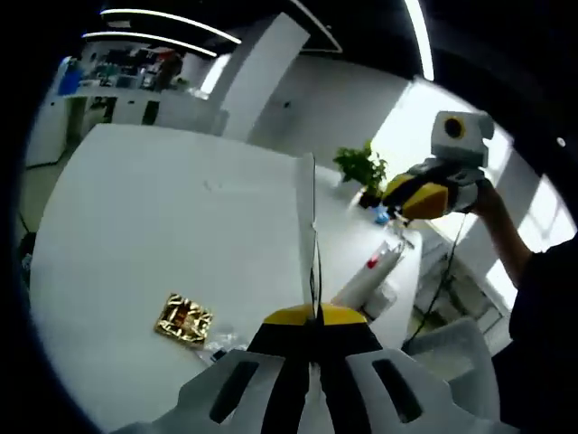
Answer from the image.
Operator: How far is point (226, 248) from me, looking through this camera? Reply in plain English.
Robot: Point (226, 248) sits about 31.7 centimetres away.
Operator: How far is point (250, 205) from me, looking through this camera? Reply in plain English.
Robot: Point (250, 205) sits about 48.4 centimetres away.
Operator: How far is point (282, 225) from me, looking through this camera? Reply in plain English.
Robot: Point (282, 225) sits about 48.5 centimetres away.
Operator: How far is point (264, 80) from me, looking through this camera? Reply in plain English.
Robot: Point (264, 80) sits about 202.2 centimetres away.
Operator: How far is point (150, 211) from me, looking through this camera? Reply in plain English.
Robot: Point (150, 211) sits about 26.8 centimetres away.
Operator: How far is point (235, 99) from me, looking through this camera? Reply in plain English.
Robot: Point (235, 99) sits about 197.6 centimetres away.
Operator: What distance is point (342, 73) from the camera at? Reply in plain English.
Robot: Its depth is about 224.4 centimetres.
